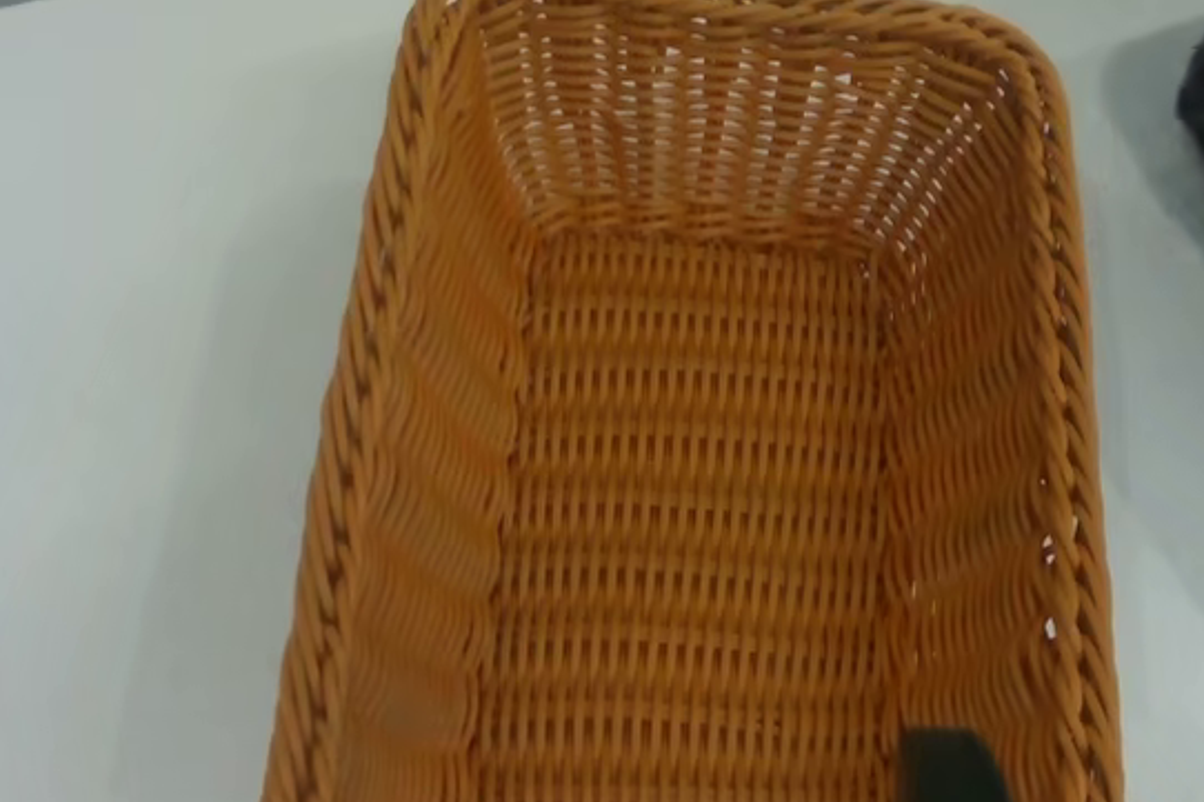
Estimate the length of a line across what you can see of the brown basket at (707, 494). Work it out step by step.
Real span ≈ 20.2 cm
Edge pixels: (309, 505), (1098, 505)
Apparent span = 1098 − 309 = 789 px
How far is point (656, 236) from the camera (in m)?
0.47
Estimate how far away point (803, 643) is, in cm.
41.8
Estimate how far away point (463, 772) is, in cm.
38.5
